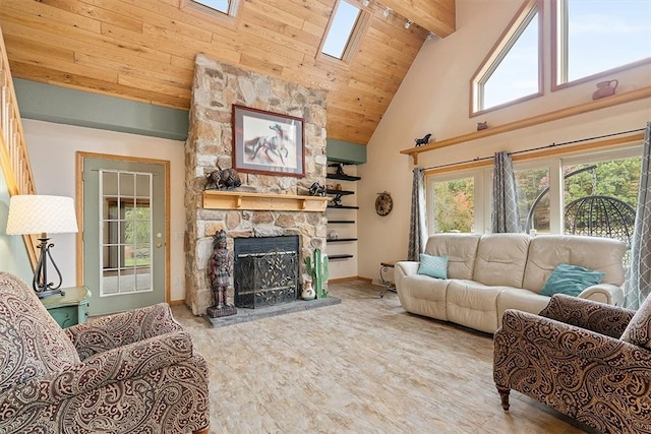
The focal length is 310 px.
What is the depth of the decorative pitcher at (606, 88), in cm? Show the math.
Edge pixels: (592, 99), (617, 80)
Real size ≈ 32.0 cm
Apparent size = sqrt((617 - 592)^2 + (99 - 80)^2) = 31 px
Depth = focal length * real size / apparent size = 310 * 32.0 / 31 = 320.0 cm
